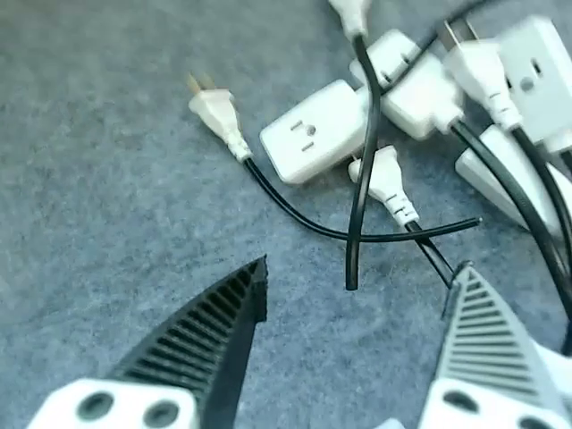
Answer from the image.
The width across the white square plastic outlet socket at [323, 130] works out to 0.056 metres.
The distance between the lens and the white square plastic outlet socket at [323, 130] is 0.220 metres.
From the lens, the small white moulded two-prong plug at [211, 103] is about 0.252 metres away.
